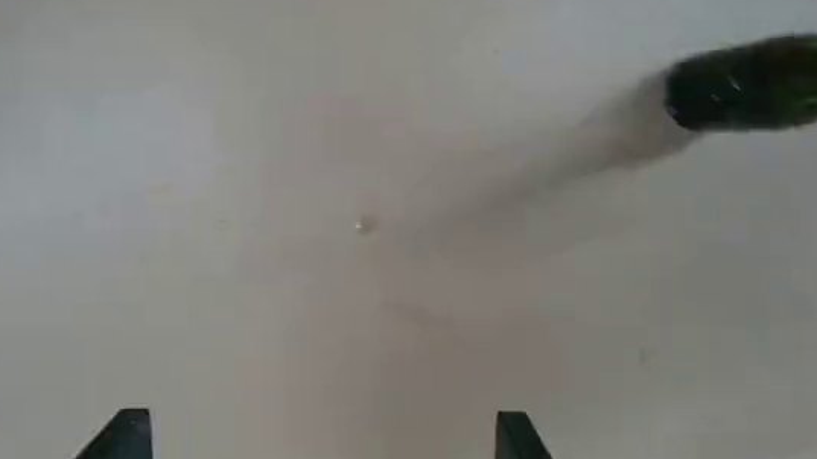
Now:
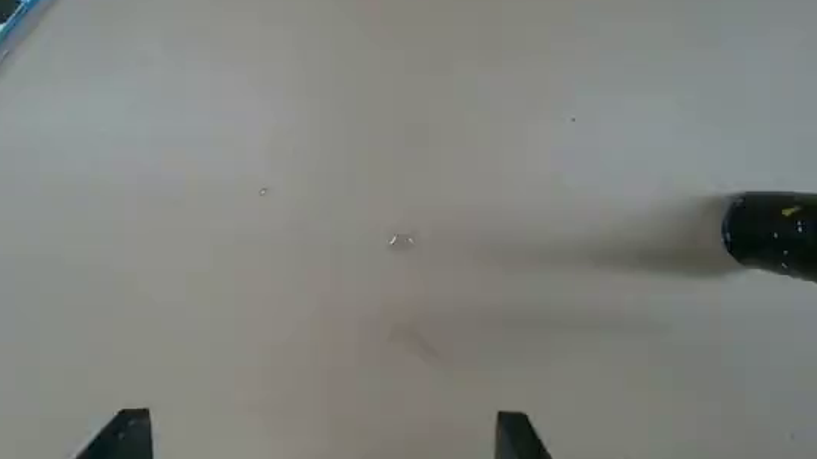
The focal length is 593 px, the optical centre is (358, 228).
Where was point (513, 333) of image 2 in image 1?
[502, 272]
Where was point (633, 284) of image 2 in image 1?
[600, 187]
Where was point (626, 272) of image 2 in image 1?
[589, 178]
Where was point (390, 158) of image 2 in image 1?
[328, 148]
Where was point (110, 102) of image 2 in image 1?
[39, 189]
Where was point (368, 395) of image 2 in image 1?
[387, 377]
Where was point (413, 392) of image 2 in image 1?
[427, 360]
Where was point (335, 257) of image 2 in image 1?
[309, 260]
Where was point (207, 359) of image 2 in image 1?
[223, 396]
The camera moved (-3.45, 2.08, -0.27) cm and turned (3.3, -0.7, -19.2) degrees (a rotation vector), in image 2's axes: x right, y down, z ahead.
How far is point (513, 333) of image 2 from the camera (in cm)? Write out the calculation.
Same point in image 1: (502, 272)
Lens distortion: small
Corrected for the turn = (502, 272) rotated by (-3.3, 0.7, 19.2) degrees = (482, 353)
Shift in x = 482 - 513 = -31 px
Pixels from centre = 482 - 358 = 124 px
Depth = (focal length × move right - pixels from centre × move ahead) / shift = (593 × (-3.45) - 124 × (-0.27)) / (-31) = (-2045.85 - (-33.48)) / (-31) = -2012.37 / (-31) = 64.9 cm
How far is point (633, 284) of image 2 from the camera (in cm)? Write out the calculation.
Same point in image 1: (600, 187)
Lens distortion: small
Corrected for the turn = (600, 187) rotated by (-3.3, 0.7, 19.2) degrees = (603, 304)
Shift in x = 603 - 633 = -30 px
Pixels from centre = 603 - 358 = 245 px
Depth = (focal length × move right - pixels from centre × move ahead) / shift = (593 × (-3.45) - 245 × (-0.27)) / (-30) = (-2045.85 - (-66.15)) / (-30) = -1979.7 / (-30) = 66.0 cm
